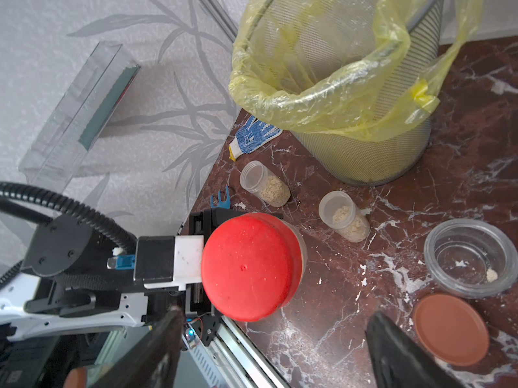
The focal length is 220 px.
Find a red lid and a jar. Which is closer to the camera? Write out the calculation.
Red lid: pixel (251, 253), depth ≈ 14.1 cm
Jar: pixel (259, 181), depth ≈ 45.3 cm
Depths: 14.1 < 45.3
Closer: red lid
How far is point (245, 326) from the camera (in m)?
0.497
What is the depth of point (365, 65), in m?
0.189
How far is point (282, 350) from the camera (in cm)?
43.4
